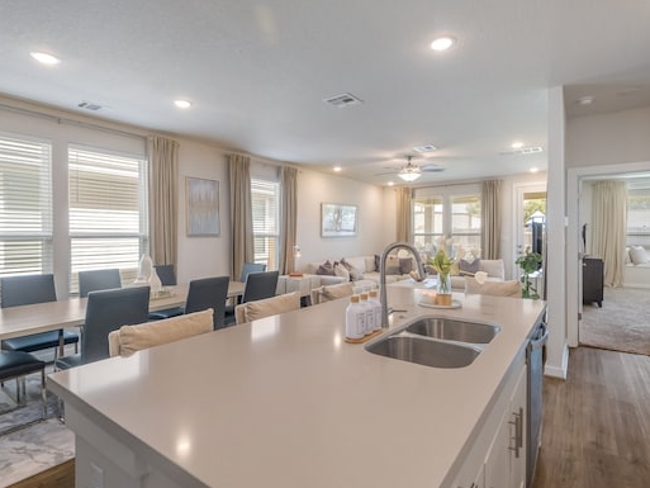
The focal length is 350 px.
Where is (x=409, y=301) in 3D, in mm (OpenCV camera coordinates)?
(559, 369, 2265)

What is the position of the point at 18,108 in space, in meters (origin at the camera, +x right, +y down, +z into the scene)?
(-3.05, -1.36, 3.65)

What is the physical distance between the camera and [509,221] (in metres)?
7.56

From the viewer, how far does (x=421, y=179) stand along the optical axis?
8243mm

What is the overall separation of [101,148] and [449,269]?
419cm

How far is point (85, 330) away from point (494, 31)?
3.32 meters

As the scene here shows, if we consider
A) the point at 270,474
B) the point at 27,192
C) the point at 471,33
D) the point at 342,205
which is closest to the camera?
the point at 270,474

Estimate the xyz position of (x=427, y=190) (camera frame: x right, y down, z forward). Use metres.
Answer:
(2.61, -1.35, 8.71)

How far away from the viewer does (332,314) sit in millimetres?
1891

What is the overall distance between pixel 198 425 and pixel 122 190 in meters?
4.40

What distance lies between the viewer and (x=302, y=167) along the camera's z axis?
22.8 feet

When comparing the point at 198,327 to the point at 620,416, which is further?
the point at 620,416

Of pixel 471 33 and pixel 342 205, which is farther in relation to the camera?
pixel 342 205

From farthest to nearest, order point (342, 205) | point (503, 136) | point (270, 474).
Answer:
point (342, 205)
point (503, 136)
point (270, 474)

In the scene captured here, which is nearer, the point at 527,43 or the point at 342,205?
the point at 527,43

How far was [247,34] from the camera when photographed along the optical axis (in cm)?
238

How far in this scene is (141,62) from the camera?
280 centimetres

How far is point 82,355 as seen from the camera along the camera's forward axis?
7.92ft

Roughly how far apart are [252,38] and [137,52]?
91 centimetres

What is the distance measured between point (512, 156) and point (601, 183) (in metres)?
4.21

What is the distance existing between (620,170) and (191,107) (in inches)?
187

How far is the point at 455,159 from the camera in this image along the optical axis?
19.8 ft

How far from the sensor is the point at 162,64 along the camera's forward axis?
281 centimetres
